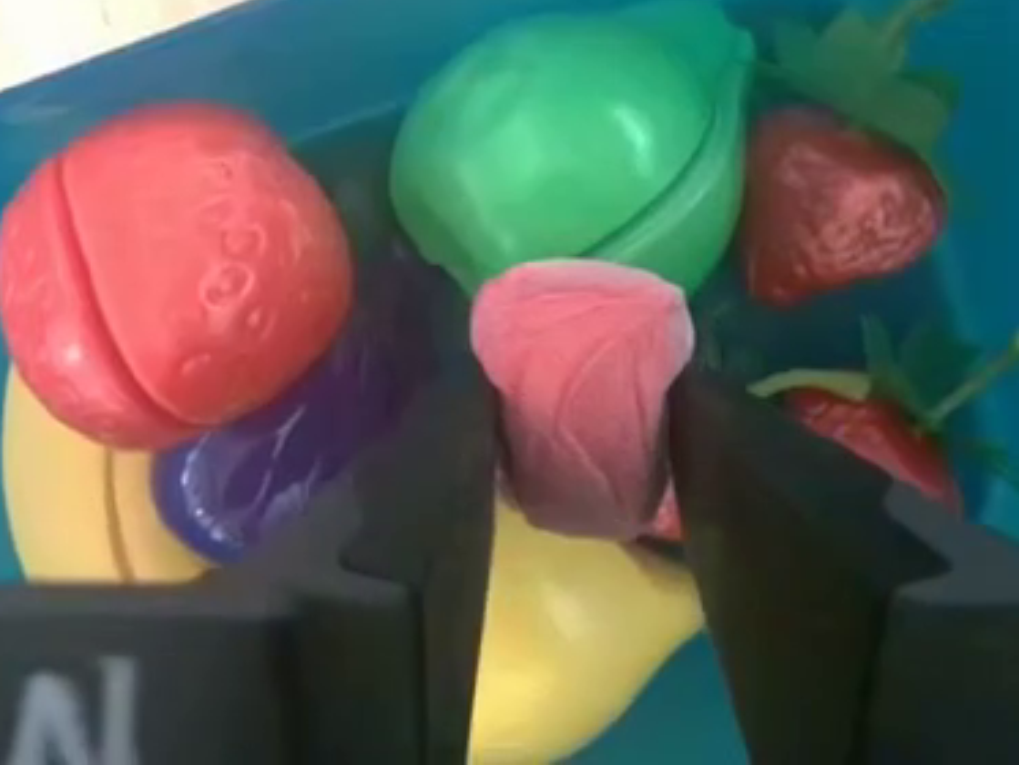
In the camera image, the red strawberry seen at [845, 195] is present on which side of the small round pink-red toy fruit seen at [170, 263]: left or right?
right
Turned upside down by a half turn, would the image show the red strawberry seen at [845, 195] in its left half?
yes
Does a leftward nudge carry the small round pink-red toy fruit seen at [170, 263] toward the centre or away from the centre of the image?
away from the centre
